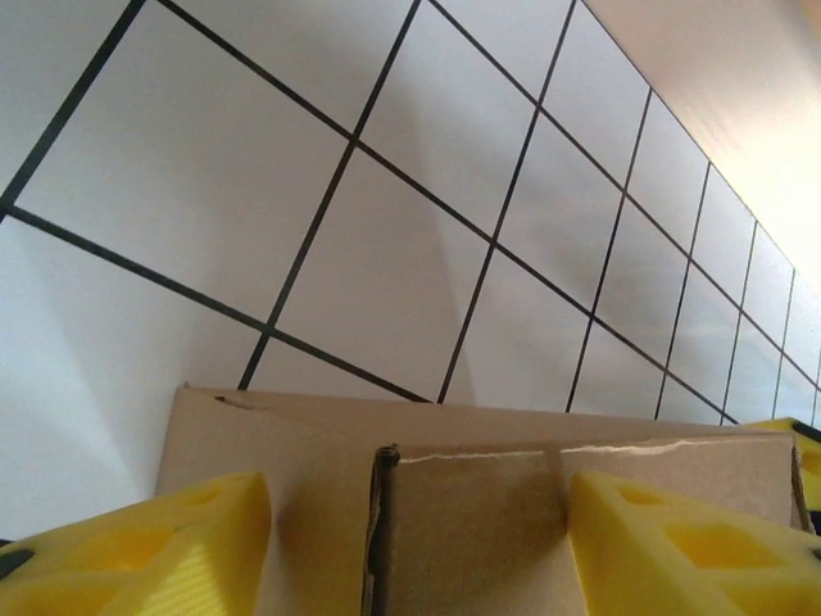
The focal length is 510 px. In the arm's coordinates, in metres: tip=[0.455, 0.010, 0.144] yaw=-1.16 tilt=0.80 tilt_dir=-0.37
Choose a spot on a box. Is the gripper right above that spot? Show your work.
Box: pixel (412, 507)
Going straight down, the gripper lands at: (415, 495)
Offset right in the picture ≈ -0.013 m
Offset up in the picture ≈ 0.005 m, ignoring height (the point only appears below the landing spot because of the viewpoint)
Picture right, in the arm's axes = (cos(yaw), sin(yaw)) = (cos(-1.16), sin(-1.16)) = (0.399, -0.917)
Picture up, in the arm's axes = (-sin(yaw), cos(yaw)) = (0.917, 0.399)
Move = offset right × picture right + offset up × picture up = -0.013 × (0.399, -0.917) + 0.005 × (0.917, 0.399) = (-0.001, 0.014) m
Goal = tip + move = (0.455, 0.010) + (-0.001, 0.014) = (0.454, 0.024) m
Length of the move = √((-0.001)² + 0.014²) = 0.014 m
Lined up (within 0.02 m)? 0.014 < 0.02, so yes
